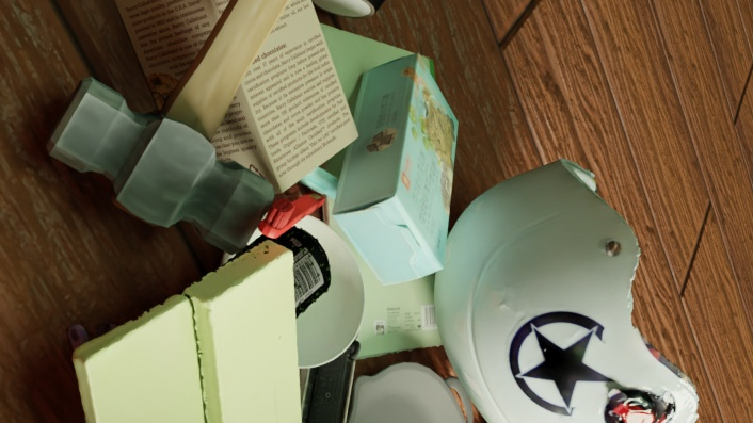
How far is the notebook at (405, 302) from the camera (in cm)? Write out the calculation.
Edges: (359, 34), (391, 354)
Real size across the line of sight ≈ 25.8 cm
Apparent size = √((391 - 359)² + (354 - 34)²) = 322 px
Focal length ≈ 980 px
Distance = focal length × real size / apparent size = 980 × 25.8 / 322 = 78.5 cm
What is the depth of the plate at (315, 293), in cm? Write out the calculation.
Edges: (308, 215), (337, 358)
Real size across the line of sight ≈ 9.5 cm
Apparent size = √((337 - 308)² + (358 - 215)²) = 146 px
Distance = focal length × real size / apparent size = 980 × 9.5 / 146 = 63.8 cm
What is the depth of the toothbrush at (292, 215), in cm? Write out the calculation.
Edges: (262, 235), (320, 194)
Real size across the line of sight ≈ 4.4 cm
Apparent size = √((320 - 262)² + (235 - 194)²) = 71 px
Distance = focal length × real size / apparent size = 980 × 4.4 / 71 = 60.7 cm
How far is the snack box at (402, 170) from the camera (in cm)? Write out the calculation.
Edges: (409, 54), (386, 285)
Real size across the line of sight ≈ 16.8 cm
Apparent size = √((409 - 386)² + (285 - 54)²) = 232 px
Distance = focal length × real size / apparent size = 980 × 16.8 / 232 = 71.0 cm
